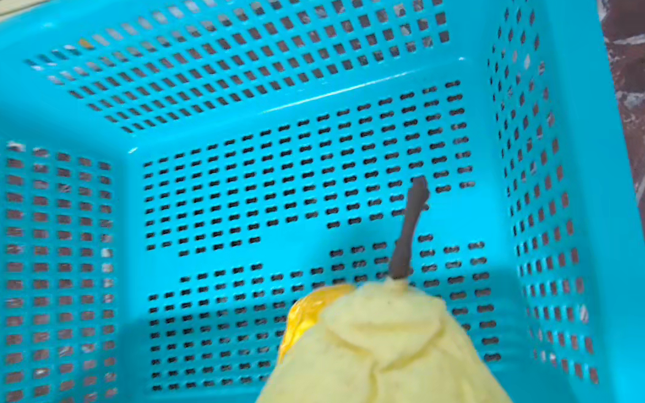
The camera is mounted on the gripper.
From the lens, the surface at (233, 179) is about 12.8 in away.
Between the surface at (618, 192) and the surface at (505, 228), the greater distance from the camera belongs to the surface at (505, 228).
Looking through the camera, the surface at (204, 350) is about 12.0 in away.
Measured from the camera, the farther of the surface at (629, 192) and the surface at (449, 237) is the surface at (449, 237).
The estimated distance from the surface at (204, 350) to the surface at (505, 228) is 8.8 in.
